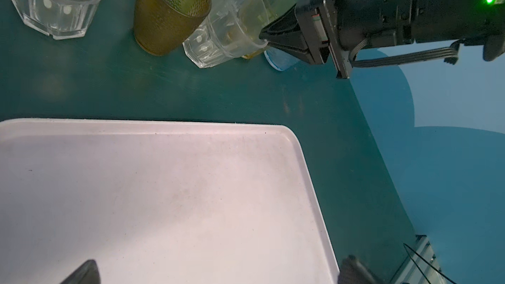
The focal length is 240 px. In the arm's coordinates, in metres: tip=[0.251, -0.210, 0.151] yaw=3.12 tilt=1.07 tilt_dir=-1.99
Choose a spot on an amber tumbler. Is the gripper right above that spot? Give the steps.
Amber tumbler: at (170, 17)
Going straight down, the gripper lands at: (119, 267)
Gap right in the image ≈ -0.006 m, ignoring height (the point only appears right of the landing spot because of the viewpoint)
Gap up in the image ≈ 0.199 m
Image right, in the arm's axes = (cos(yaw), sin(yaw)) = (cos(3.12), sin(3.12)) = (-1.000, 0.022)
Image up, in the arm's axes = (-sin(yaw), cos(yaw)) = (-0.022, -1.000)
Move = gap right × image right + gap up × image up = -0.006 × (-1.000, 0.022) + 0.199 × (-0.022, -1.000) = (0.002, -0.199) m
Target = tip + move = (0.251, -0.210) + (0.002, -0.199) = (0.253, -0.409) m
Distance to move = √(0.002² + (-0.199)²) = 0.199 m
Lined up (within 0.02 m)? 0.199 ≥ 0.02, so no
